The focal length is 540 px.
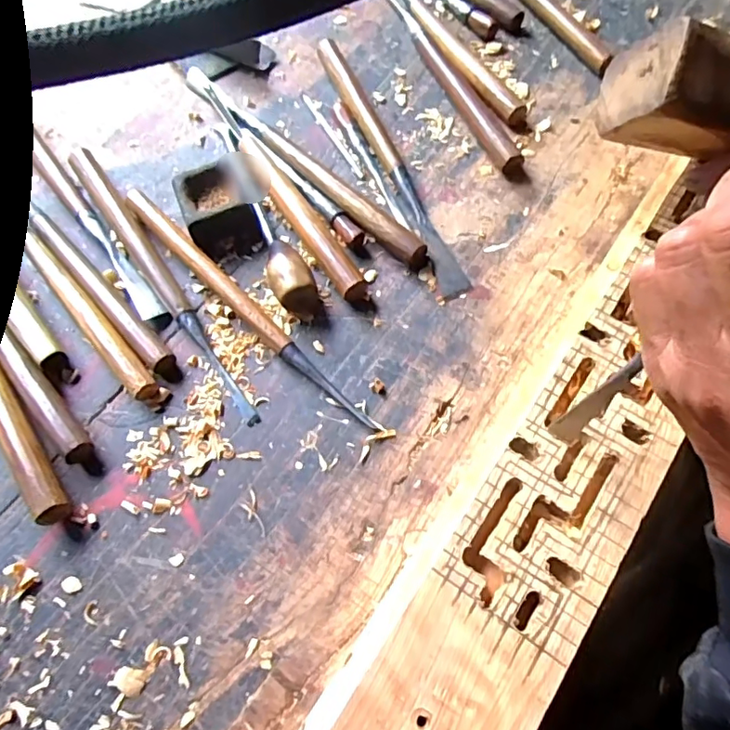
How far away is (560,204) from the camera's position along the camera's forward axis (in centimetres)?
37.9

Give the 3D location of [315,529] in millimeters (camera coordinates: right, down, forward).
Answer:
(-27, 91, 297)

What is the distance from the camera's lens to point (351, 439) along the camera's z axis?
0.32m

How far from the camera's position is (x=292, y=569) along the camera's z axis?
0.29 metres

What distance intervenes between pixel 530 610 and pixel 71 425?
0.28 metres

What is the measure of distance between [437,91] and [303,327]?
0.762 ft

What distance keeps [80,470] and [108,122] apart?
286 mm

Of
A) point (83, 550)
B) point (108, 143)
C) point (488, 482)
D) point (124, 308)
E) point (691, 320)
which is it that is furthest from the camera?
point (108, 143)

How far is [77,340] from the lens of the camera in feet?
1.17

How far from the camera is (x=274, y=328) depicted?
33.8 cm

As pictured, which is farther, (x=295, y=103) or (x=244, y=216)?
(x=295, y=103)

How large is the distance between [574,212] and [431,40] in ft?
0.64

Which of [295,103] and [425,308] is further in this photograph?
[295,103]

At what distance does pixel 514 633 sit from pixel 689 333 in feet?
0.50

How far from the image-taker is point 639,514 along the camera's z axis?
264 millimetres

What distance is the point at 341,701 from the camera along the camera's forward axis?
237mm

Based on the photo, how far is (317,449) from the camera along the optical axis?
316mm

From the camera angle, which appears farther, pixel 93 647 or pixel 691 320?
pixel 93 647

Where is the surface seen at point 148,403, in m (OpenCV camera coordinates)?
(-0.135, 0.024, 0.336)

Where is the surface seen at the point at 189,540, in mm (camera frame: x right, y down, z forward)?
(-97, 97, 300)

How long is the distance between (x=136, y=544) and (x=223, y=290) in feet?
0.53

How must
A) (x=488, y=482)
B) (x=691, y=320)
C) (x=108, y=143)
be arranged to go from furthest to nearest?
(x=108, y=143) → (x=488, y=482) → (x=691, y=320)

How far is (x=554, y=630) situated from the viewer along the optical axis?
245mm
